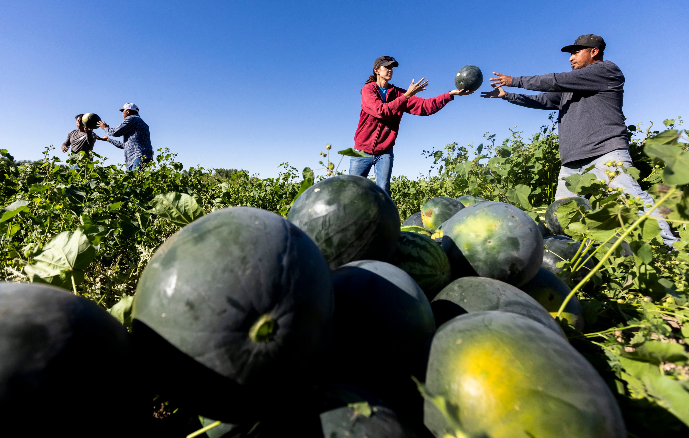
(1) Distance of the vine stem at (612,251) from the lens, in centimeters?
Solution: 87.3
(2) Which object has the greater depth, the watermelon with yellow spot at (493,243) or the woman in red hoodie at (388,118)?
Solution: woman in red hoodie
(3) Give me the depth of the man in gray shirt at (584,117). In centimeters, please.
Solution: 199.4
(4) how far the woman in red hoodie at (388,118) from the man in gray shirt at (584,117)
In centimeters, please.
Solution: 98.4
